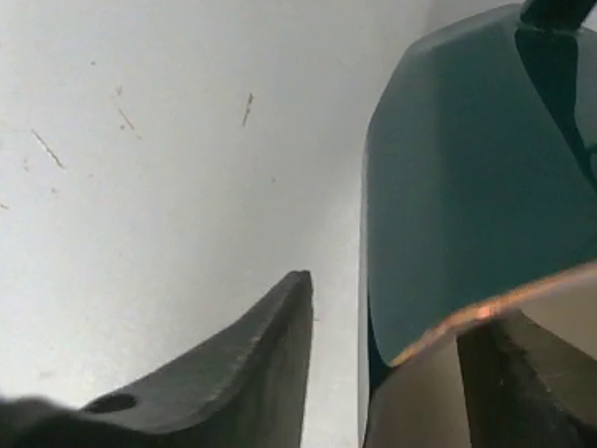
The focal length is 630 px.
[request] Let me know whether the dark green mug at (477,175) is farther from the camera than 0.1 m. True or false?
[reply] true
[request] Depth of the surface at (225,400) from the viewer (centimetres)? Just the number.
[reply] 7.7
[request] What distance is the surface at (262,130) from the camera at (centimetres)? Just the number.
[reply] 20.5
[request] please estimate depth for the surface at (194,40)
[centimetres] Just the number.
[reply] 19.5
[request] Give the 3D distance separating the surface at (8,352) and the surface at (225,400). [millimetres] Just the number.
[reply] 201
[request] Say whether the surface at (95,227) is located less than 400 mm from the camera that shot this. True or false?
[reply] true
